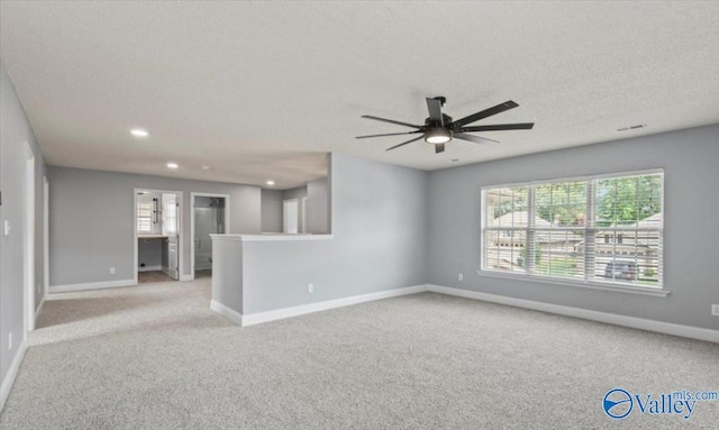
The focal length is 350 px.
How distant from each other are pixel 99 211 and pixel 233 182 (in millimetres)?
2749

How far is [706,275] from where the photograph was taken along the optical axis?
12.4ft

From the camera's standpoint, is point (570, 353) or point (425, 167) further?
point (425, 167)

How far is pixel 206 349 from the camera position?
136 inches

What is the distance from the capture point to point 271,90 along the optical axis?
9.55ft

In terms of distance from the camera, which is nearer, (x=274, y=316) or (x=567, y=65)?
(x=567, y=65)

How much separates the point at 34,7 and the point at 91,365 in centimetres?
277

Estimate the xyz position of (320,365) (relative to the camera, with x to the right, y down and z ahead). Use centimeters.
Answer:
(-34, 132, 306)

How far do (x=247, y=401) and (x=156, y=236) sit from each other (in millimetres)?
7792

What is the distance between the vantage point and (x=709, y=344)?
364cm

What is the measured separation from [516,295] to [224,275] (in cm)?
436

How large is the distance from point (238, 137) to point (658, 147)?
5057 mm

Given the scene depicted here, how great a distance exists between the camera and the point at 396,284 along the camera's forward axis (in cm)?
615

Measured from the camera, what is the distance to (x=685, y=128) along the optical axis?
390 cm

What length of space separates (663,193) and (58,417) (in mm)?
5978

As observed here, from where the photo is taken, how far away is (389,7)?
1.79 metres

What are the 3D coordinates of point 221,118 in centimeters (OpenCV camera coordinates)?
(-143, -101, 364)

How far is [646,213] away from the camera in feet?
13.8

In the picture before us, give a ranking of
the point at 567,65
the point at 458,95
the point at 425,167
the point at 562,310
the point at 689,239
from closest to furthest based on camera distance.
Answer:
the point at 567,65 < the point at 458,95 < the point at 689,239 < the point at 562,310 < the point at 425,167

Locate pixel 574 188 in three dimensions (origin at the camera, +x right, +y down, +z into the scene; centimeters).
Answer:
(299, -37, 486)

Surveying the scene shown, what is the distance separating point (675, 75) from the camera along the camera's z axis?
2.58 metres

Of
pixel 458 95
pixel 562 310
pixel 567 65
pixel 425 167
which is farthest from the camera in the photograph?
pixel 425 167

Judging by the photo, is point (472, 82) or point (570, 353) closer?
point (472, 82)
